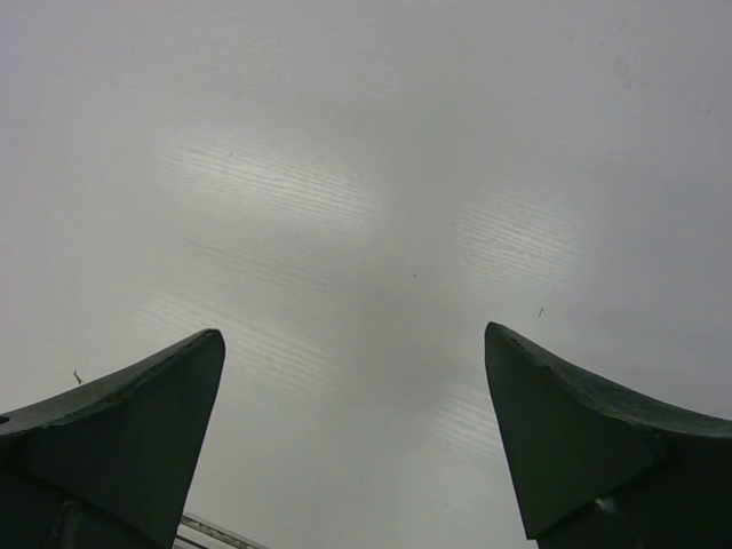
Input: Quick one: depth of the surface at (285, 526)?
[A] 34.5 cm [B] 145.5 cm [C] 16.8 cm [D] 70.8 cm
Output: A
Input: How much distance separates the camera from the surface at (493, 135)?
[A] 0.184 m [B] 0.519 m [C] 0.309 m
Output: C
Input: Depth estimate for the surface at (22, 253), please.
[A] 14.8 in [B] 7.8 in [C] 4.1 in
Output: A
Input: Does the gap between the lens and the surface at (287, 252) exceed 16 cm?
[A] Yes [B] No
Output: A
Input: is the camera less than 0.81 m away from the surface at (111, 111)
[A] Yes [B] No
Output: A
